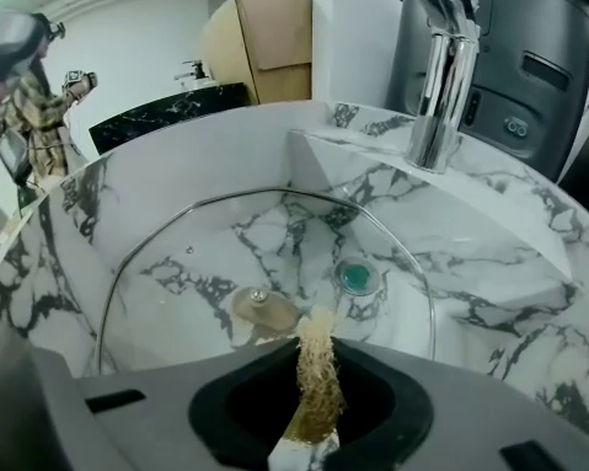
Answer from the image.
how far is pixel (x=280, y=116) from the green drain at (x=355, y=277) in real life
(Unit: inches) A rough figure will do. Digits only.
10

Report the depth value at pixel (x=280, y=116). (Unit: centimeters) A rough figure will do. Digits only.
25

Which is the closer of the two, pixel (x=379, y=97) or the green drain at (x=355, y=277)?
green drain at (x=355, y=277)

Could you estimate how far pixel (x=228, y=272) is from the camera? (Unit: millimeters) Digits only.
233

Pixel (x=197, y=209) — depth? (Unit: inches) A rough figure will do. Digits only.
10

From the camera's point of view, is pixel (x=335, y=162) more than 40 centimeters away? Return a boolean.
False

